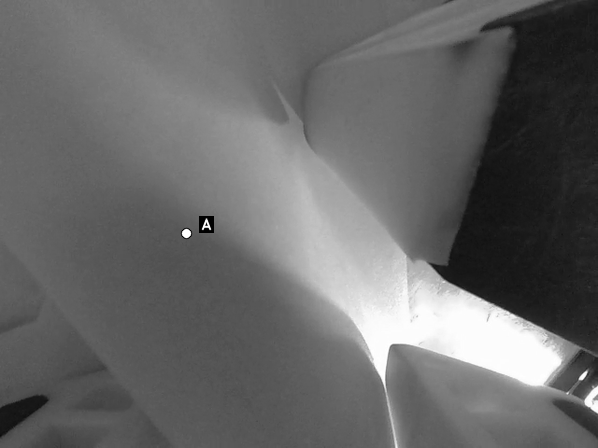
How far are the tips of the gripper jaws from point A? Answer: 0.045 m
